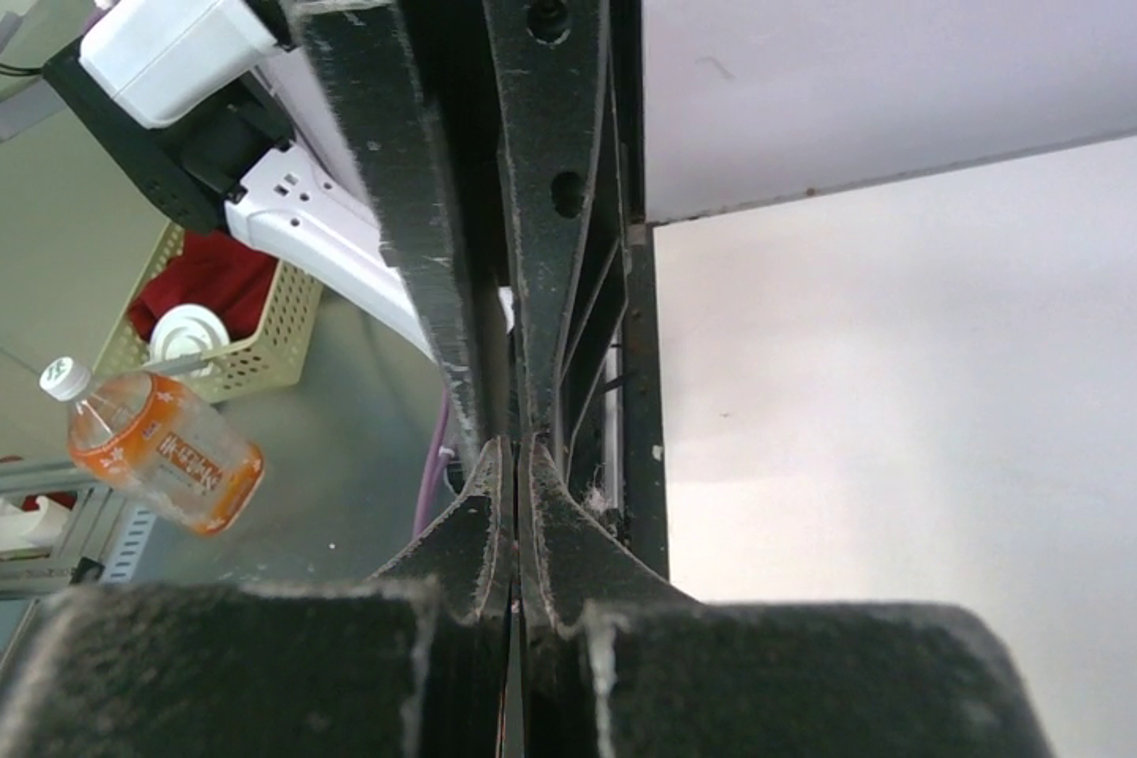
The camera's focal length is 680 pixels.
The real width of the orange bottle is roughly 96 millimeters.
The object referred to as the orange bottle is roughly 197 millimeters long.
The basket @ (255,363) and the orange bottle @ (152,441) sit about 161 millimeters from each other.
